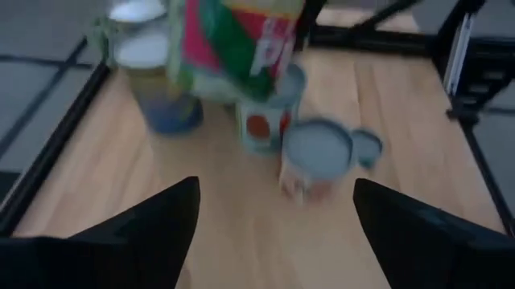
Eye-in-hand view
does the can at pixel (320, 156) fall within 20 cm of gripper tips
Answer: yes
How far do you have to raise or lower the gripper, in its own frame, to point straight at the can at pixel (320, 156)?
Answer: 2.8 cm down
